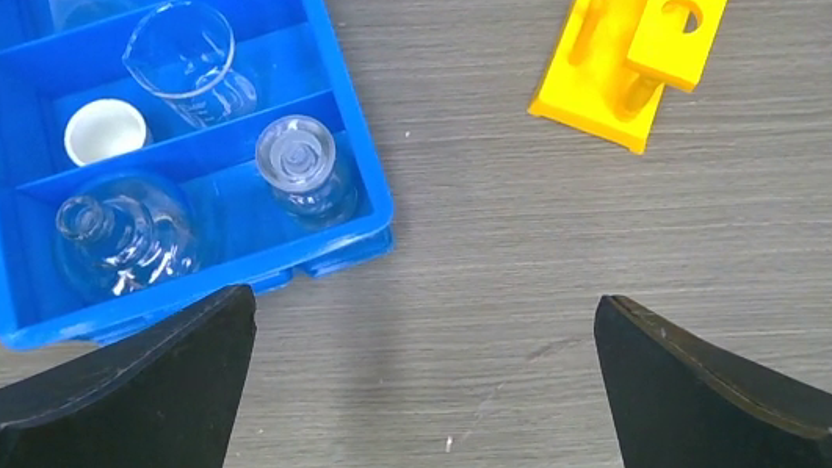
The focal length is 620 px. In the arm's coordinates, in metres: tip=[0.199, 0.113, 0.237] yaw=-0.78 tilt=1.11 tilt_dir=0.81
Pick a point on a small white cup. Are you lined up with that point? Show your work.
Small white cup: at (108, 129)
Where the gripper would land if lowered straight down: (438, 358)
Error right in the picture ≈ -0.194 m
Error up in the picture ≈ 0.128 m
Picture right, in the arm's axes = (cos(yaw), sin(yaw)) = (cos(-0.78), sin(-0.78)) = (0.711, -0.703)
Picture up, in the arm's axes = (-sin(yaw), cos(yaw)) = (0.703, 0.711)
Move = error right * picture right + error up * picture up = -0.194 * (0.711, -0.703) + 0.128 * (0.703, 0.711) = (-0.048, 0.227) m
Goal = tip + move = (0.199, 0.113) + (-0.048, 0.227) = (0.151, 0.340) m
Length of the move = sqrt((-0.048)^2 + 0.227^2) = 0.232 m
Lined up (within 0.02 m)? 0.232 >= 0.02, so no
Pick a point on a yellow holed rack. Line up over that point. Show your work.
Yellow holed rack: at (644, 19)
Where the gripper would land if lowered straight down: (438, 358)
Error right in the picture ≈ 0.108 m
Error up in the picture ≈ 0.170 m
Picture right, in the arm's axes = (cos(yaw), sin(yaw)) = (cos(-0.78), sin(-0.78)) = (0.711, -0.703)
Picture up, in the arm's axes = (-sin(yaw), cos(yaw)) = (0.703, 0.711)
Move = error right * picture right + error up * picture up = 0.108 * (0.711, -0.703) + 0.170 * (0.703, 0.711) = (0.196, 0.045) m
Goal = tip + move = (0.199, 0.113) + (0.196, 0.045) = (0.395, 0.158) m
Length of the move = sqrt(0.196^2 + 0.045^2) = 0.201 m
Lined up before moving (within 0.02 m)? 0.201 >= 0.02, so no
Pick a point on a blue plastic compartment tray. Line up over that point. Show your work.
Blue plastic compartment tray: at (18, 75)
Where the gripper would land if lowered straight down: (438, 358)
Error right in the picture ≈ -0.249 m
Error up in the picture ≈ 0.160 m
Picture right, in the arm's axes = (cos(yaw), sin(yaw)) = (cos(-0.78), sin(-0.78)) = (0.711, -0.703)
Picture up, in the arm's axes = (-sin(yaw), cos(yaw)) = (0.703, 0.711)
Move = error right * picture right + error up * picture up = -0.249 * (0.711, -0.703) + 0.160 * (0.703, 0.711) = (-0.065, 0.289) m
Goal = tip + move = (0.199, 0.113) + (-0.065, 0.289) = (0.134, 0.402) m
Length of the move = sqrt((-0.065)^2 + 0.289^2) = 0.296 m
Lined up before moving (within 0.02 m)? 0.296 >= 0.02, so no
